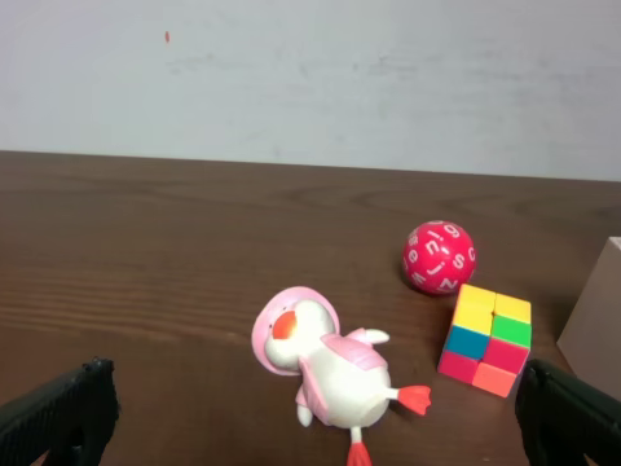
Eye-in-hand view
Is the gripper going to be short of the red toy near <439, 254> even after moving 0.1 m in the direction it points? Yes.
Could you estimate how far the colour cube near <487, 344> is from the camera? I need it in meters. 0.273 m.
For the next grasp on the colour cube near <487, 344>, shift left or shift right? Right.
gripper to the red toy near <439, 254>: go left or go right? Right.
